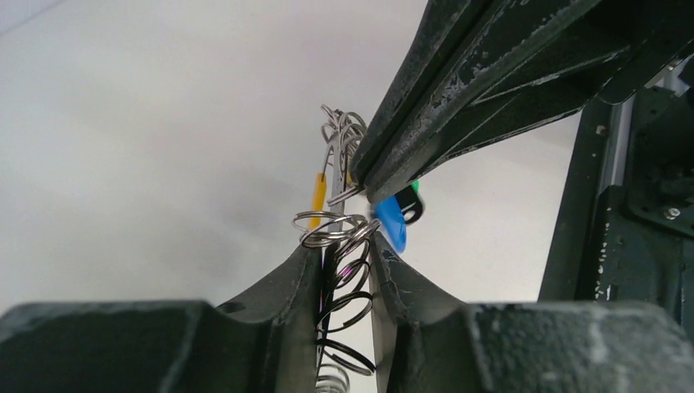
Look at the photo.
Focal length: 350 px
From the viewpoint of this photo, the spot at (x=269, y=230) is 31.4 centimetres away.
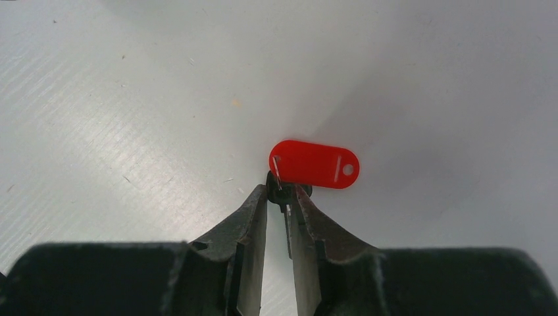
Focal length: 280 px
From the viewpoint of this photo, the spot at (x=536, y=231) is 15.9 centimetres away.
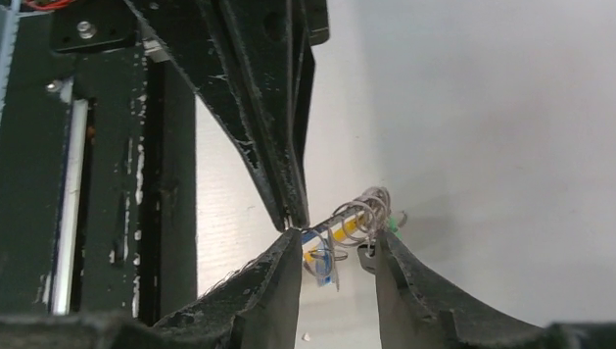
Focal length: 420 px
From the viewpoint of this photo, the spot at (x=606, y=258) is 25.1 centimetres away.
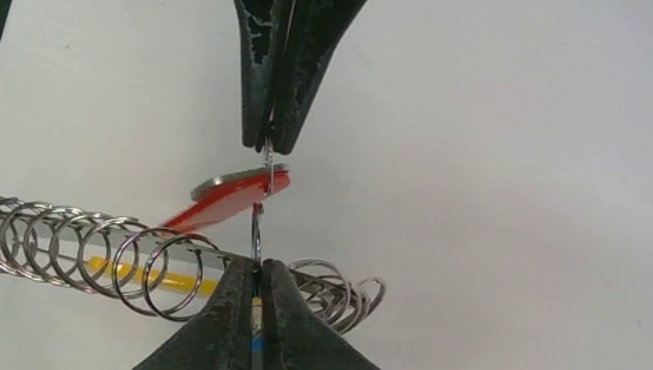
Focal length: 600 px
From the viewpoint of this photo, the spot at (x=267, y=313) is 10.8 centimetres away.
